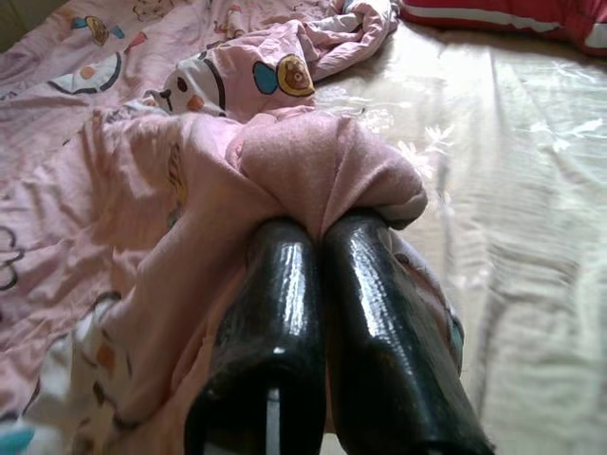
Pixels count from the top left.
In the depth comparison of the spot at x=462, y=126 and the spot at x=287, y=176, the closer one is the spot at x=287, y=176.
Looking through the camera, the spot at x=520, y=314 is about 15 inches away.
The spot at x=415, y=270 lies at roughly 4 inches from the camera.
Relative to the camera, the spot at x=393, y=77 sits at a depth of 29 inches.
